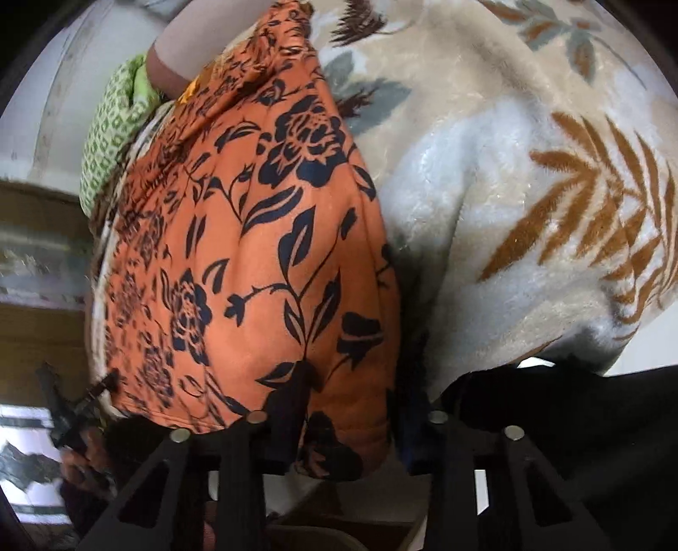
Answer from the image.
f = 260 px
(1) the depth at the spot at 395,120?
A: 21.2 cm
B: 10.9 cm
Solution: B
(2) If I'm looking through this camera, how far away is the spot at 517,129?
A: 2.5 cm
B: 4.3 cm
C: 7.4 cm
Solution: C
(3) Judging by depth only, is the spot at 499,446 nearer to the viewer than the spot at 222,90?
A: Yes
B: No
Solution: A
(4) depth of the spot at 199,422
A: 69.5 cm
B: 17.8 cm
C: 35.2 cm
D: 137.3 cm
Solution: B
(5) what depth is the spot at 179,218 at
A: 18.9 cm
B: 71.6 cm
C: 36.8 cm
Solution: A
